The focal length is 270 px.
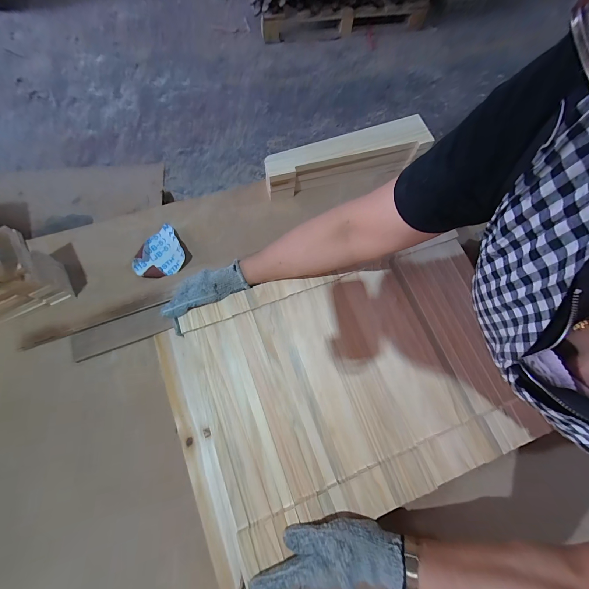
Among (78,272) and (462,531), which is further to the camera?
(78,272)

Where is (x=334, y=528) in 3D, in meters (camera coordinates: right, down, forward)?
(0.047, 0.275, 0.313)

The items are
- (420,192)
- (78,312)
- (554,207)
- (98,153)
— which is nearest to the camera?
(554,207)

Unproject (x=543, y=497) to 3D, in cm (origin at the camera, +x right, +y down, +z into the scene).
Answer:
(36.2, 29.5, 38.7)

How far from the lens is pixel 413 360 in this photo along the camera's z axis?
408 mm

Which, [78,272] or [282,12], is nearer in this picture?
[78,272]

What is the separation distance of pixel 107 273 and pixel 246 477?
430 mm

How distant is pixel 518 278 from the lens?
22.4 centimetres

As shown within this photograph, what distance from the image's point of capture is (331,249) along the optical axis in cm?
36.7

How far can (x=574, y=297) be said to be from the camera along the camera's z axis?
0.18 meters

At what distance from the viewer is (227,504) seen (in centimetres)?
35.9

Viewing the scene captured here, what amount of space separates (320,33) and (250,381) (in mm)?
2639

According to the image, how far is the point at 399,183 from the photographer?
0.931 feet

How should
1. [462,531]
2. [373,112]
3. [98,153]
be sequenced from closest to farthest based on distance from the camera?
[462,531] → [98,153] → [373,112]

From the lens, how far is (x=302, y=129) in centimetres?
169.0

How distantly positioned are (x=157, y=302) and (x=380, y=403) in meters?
0.41

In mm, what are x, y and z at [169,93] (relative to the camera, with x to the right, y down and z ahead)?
(-830, -1339, 1768)

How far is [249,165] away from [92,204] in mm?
879

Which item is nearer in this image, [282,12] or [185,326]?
[185,326]

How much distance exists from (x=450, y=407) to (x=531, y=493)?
0.17 m

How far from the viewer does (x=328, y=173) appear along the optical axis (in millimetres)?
555

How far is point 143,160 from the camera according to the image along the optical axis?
150.2 centimetres

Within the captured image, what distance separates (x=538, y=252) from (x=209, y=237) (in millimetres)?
499
